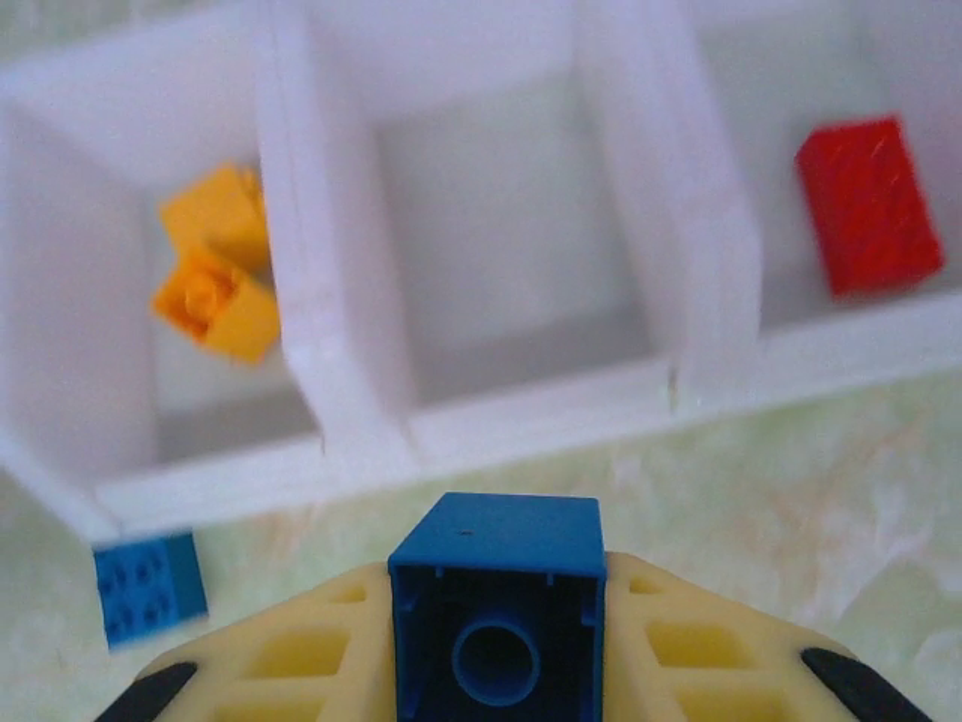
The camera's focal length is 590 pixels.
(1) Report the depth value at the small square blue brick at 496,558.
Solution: 8 cm
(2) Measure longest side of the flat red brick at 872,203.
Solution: 7 cm
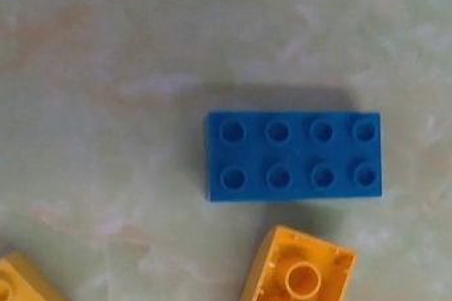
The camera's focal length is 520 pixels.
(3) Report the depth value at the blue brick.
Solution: 19 cm
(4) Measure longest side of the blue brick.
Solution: 6 cm
